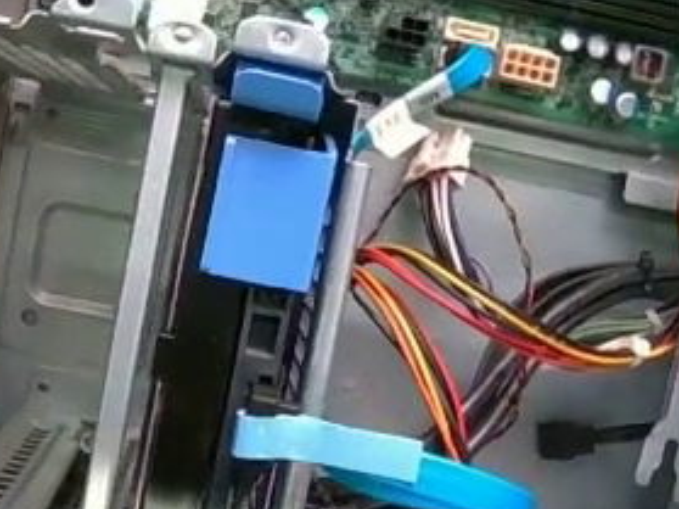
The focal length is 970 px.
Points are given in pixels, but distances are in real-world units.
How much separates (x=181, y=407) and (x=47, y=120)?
171mm

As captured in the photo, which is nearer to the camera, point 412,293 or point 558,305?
point 558,305

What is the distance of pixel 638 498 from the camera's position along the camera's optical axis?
356 millimetres

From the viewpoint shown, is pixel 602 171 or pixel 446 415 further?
pixel 602 171

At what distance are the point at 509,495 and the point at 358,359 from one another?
160 millimetres

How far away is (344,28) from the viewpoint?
1.031ft

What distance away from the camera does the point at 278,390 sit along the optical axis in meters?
0.185

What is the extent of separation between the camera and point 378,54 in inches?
12.47

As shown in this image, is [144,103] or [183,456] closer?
[183,456]

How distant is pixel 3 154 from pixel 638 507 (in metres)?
0.259

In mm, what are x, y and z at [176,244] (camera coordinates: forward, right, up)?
(185, -32, 2)

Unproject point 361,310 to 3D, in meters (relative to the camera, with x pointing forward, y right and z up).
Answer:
(0.338, 0.007, -0.020)

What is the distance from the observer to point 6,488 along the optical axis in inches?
9.81

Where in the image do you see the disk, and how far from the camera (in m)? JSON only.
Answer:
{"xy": [259, 390], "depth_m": 0.182}

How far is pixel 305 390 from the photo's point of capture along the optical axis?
0.620 feet

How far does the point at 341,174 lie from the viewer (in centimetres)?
18.8

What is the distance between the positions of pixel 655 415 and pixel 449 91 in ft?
0.500

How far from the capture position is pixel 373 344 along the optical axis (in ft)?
1.117
